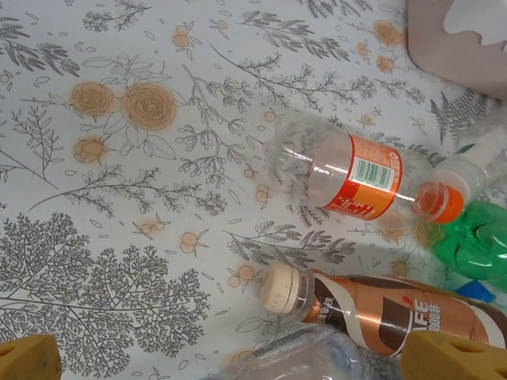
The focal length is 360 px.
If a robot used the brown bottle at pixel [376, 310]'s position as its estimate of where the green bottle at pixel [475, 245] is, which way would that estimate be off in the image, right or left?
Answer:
left
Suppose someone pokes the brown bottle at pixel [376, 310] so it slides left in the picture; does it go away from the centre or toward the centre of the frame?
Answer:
toward the centre
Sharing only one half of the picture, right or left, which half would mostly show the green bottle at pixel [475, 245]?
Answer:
right
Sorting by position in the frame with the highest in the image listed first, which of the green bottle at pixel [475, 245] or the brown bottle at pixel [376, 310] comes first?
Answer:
the green bottle
